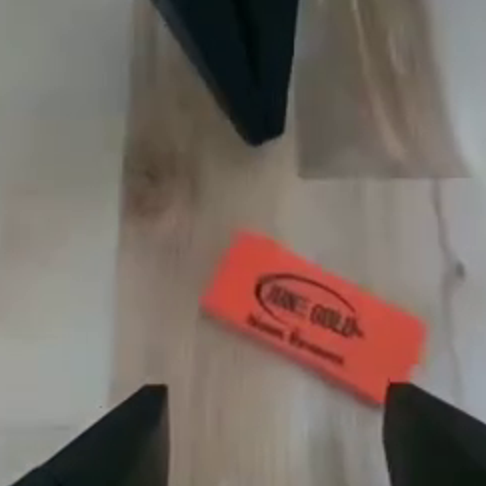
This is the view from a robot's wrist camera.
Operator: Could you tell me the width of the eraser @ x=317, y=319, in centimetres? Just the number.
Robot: 2.1
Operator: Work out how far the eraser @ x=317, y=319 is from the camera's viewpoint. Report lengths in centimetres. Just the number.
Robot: 14.0
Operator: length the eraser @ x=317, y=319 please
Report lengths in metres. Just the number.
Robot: 0.048
